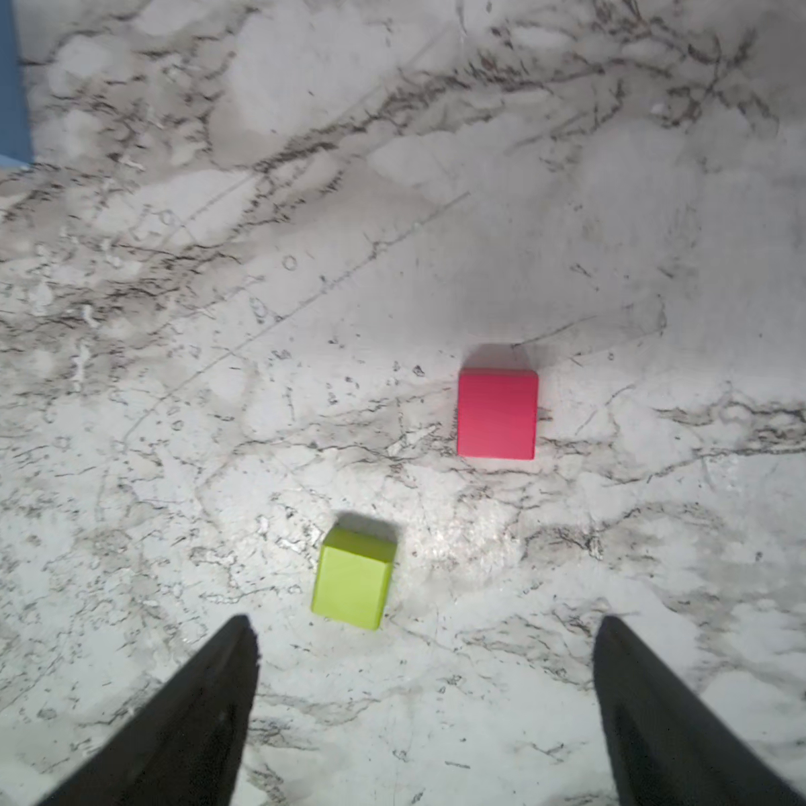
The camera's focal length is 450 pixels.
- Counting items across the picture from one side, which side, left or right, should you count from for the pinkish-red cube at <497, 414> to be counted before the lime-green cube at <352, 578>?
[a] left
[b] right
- [b] right
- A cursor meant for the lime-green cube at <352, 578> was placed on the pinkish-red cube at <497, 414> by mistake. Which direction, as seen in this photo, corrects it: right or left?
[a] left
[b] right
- [a] left
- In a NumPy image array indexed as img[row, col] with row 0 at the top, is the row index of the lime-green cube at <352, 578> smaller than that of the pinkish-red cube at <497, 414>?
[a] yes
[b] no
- [b] no
